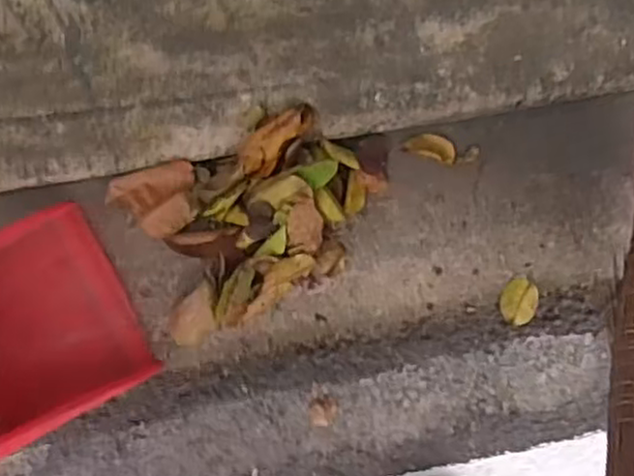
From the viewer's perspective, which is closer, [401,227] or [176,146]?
[176,146]

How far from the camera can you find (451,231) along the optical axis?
0.93 m

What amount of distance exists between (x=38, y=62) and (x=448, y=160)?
0.50 m

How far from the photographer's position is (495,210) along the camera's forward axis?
3.080 feet

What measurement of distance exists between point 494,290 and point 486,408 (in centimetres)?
15.3

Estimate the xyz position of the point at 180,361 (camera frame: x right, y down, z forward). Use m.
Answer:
(-0.168, 0.152, 0.873)

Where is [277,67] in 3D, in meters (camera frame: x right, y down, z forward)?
(-0.046, -0.197, 0.824)

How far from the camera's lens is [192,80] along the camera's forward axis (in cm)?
80.9

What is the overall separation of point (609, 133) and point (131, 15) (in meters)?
0.62

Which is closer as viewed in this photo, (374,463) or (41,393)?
(41,393)

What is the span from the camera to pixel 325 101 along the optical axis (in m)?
0.85

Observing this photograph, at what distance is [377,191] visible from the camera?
90.7 centimetres

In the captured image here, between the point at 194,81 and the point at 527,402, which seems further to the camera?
the point at 527,402

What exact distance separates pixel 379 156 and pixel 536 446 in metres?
0.43

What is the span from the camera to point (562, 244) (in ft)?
3.13

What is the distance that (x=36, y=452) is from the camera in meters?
0.83

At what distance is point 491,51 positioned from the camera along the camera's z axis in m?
0.87

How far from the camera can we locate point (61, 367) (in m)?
0.80

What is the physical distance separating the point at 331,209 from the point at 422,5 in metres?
0.26

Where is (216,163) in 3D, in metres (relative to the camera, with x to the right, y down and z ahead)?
(-0.121, -0.089, 0.852)

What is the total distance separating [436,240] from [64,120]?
1.560ft
